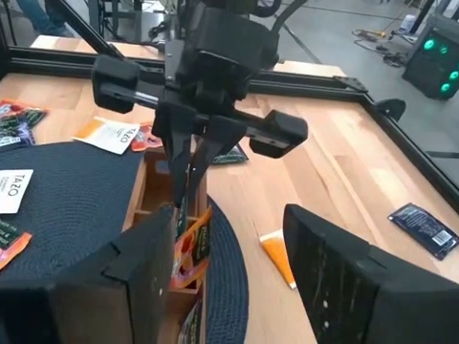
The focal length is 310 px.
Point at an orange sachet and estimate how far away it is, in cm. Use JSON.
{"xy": [273, 240], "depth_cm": 36.1}
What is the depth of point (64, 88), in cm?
54.4
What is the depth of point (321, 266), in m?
0.080
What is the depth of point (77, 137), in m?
0.446
